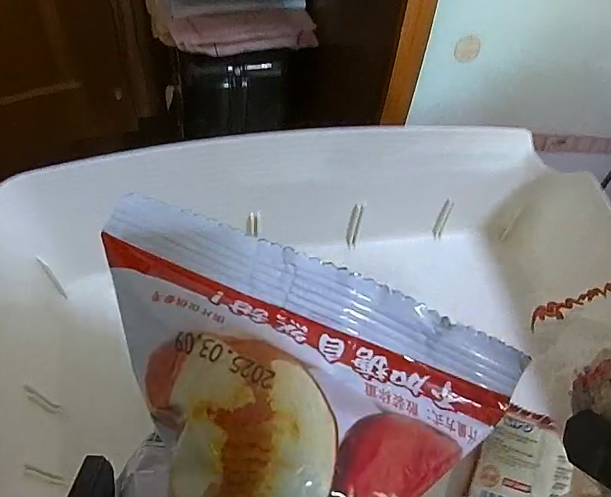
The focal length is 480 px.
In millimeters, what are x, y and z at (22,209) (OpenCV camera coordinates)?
(-126, -23, 192)

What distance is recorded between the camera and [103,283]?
0.830 ft

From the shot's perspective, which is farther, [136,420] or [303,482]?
[136,420]

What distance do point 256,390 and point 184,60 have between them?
0.86 m

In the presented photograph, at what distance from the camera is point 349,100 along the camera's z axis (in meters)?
0.82

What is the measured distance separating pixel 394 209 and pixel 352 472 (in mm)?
211

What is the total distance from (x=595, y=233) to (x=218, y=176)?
205 millimetres

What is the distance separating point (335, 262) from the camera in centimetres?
28.2

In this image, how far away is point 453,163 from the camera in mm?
253

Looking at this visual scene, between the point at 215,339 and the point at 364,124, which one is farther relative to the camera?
the point at 364,124

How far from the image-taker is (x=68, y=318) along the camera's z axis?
0.779 feet

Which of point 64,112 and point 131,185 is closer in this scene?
point 131,185

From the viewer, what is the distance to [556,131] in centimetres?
92.1

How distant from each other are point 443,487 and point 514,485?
3.8 centimetres

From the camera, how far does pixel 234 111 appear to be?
36.82 inches

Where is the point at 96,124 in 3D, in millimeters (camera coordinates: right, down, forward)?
(-557, -368, 1223)

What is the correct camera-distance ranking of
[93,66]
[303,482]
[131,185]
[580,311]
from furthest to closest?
[93,66], [131,185], [580,311], [303,482]

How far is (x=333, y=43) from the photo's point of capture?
81.6cm

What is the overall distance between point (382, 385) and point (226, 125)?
93.0cm

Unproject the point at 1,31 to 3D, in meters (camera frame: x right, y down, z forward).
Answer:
(-0.671, -0.570, 0.905)

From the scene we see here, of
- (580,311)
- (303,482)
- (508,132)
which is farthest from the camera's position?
(508,132)

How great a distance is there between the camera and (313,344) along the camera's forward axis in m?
0.09

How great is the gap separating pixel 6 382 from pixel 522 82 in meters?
0.89
